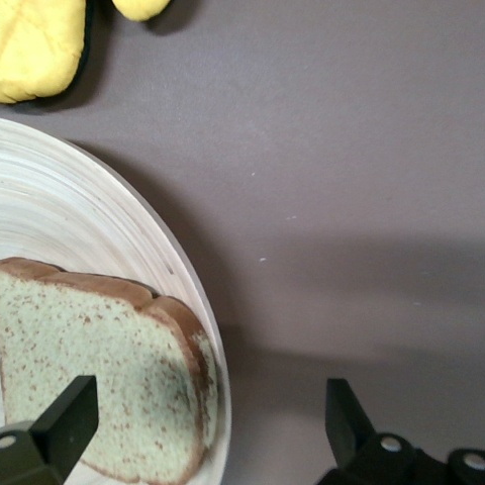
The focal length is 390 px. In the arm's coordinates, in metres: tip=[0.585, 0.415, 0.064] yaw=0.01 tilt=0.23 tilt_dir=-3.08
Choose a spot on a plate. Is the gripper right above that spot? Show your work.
Plate: pixel (16, 203)
Going straight down, the gripper lands at: (229, 361)
Error right in the image ≈ -0.126 m
Error up in the image ≈ 0.076 m
Image right, in the arm's axes = (cos(yaw), sin(yaw)) = (cos(0.01), sin(0.01)) = (1.000, 0.010)
Image up, in the arm's axes = (-sin(yaw), cos(yaw)) = (-0.010, 1.000)
Move = error right · image right + error up · image up = -0.126 · (1.000, 0.010) + 0.076 · (-0.010, 1.000) = (-0.127, 0.075) m
Target = tip + move = (0.585, 0.415) + (-0.127, 0.075) = (0.458, 0.490) m
Length of the move = √((-0.127)² + 0.075²) = 0.147 m
Lined up (within 0.02 m)? 0.147 ≥ 0.02, so no
